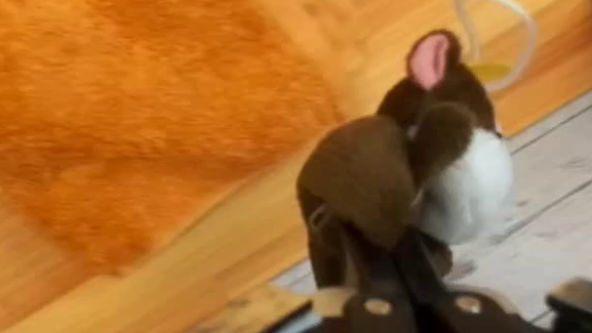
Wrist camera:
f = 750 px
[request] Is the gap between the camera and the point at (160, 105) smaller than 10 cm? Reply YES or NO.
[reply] NO
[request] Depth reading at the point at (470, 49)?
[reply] approximately 35.2 cm
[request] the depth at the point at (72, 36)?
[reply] approximately 30.3 cm
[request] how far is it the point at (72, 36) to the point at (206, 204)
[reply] approximately 9.3 cm
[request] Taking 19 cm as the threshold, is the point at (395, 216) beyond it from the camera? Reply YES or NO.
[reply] NO
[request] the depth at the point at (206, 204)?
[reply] approximately 33.9 cm
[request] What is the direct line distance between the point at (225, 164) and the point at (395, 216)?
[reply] approximately 18.0 cm
